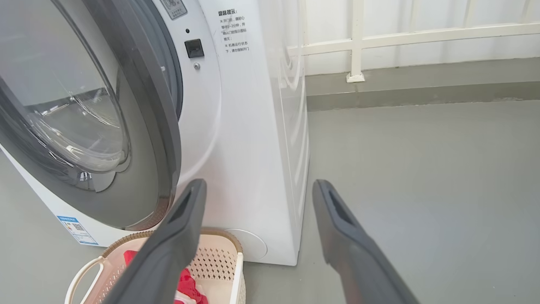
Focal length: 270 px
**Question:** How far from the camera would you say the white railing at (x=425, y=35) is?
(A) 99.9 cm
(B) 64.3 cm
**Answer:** (A) 99.9 cm

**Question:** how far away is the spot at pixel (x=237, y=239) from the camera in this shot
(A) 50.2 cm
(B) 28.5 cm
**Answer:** (A) 50.2 cm

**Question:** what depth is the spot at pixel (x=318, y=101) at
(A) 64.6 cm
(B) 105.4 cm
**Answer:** (B) 105.4 cm

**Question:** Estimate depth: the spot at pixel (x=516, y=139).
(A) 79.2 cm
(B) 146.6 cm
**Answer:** (A) 79.2 cm

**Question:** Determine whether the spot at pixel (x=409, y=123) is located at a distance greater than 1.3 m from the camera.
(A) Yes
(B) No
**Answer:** (B) No

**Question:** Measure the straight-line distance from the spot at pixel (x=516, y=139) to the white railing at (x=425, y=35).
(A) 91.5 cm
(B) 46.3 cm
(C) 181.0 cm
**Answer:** (B) 46.3 cm

